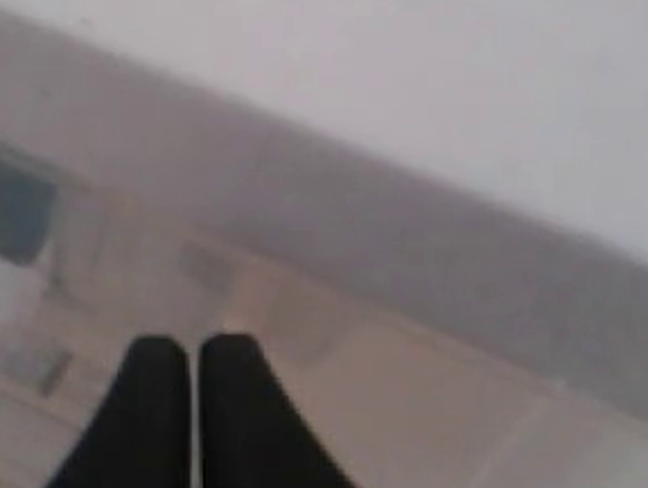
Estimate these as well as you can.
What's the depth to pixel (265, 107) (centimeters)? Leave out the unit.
8.4
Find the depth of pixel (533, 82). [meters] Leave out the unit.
0.087
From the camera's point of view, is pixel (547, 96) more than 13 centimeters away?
No.
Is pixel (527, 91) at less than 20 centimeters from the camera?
Yes.
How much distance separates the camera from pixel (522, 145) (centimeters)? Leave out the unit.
8.4
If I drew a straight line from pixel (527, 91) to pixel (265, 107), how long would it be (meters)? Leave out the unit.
0.020
